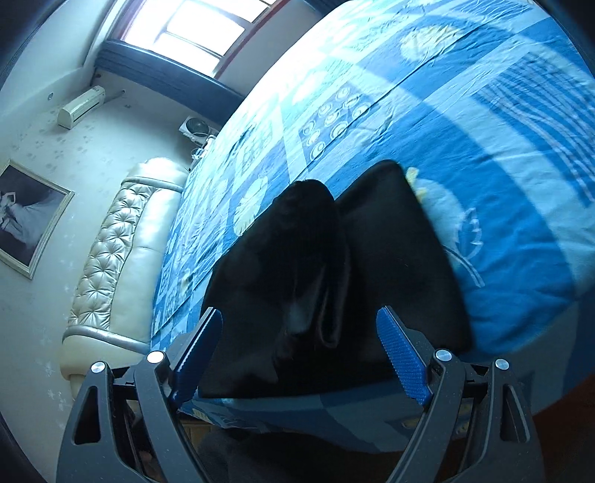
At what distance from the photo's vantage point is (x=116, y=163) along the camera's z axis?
5.281 feet

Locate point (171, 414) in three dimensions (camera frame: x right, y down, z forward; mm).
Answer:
(-37, 47, 44)

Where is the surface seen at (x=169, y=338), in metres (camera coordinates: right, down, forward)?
(-0.486, 0.326, 0.691)

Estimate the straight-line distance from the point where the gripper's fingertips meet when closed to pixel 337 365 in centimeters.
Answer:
6.4

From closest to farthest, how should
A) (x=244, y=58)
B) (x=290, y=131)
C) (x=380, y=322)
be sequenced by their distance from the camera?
(x=380, y=322) → (x=290, y=131) → (x=244, y=58)

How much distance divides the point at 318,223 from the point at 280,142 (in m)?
0.349

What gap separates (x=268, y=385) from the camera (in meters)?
0.184

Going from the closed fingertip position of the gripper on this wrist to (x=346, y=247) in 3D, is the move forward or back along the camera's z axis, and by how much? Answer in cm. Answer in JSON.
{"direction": "forward", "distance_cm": 4.2}

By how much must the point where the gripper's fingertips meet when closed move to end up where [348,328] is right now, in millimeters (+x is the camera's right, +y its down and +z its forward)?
(33, 20, 26)

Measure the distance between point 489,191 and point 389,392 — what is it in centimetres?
17.2

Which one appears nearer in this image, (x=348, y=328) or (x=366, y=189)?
(x=348, y=328)

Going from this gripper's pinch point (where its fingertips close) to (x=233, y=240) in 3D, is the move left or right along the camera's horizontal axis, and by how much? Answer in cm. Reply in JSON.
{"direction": "left", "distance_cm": 13.7}

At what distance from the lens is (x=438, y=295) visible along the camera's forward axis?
116mm

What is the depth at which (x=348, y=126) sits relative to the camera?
28.1 centimetres

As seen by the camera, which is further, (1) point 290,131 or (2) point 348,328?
(1) point 290,131

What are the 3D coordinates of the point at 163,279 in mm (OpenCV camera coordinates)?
(-778, 166, 1113)

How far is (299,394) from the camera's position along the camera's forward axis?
7.27 inches

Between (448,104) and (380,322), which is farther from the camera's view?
(448,104)

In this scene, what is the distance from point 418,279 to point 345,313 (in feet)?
0.188

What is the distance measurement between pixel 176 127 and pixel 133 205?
170.5cm

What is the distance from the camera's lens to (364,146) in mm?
245

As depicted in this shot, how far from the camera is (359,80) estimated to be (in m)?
0.300

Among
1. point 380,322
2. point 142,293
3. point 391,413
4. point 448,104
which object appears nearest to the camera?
point 380,322

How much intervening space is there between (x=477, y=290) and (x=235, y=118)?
1.460m

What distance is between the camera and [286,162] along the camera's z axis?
38.8 centimetres

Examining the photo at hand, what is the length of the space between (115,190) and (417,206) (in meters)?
2.291

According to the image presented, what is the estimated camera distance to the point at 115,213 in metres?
1.263
